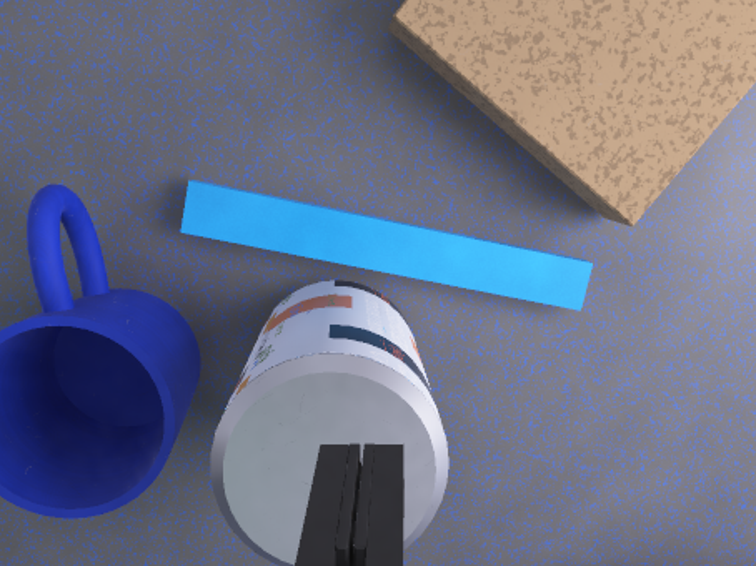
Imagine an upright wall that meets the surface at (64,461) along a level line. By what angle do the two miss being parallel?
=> 3 deg
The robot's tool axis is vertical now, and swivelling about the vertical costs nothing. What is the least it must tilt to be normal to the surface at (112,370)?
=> 0 deg
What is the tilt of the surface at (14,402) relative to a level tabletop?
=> 87 deg
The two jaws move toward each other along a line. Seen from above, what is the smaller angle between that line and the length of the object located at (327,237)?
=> 12 deg
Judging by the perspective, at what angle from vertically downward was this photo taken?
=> 10 deg
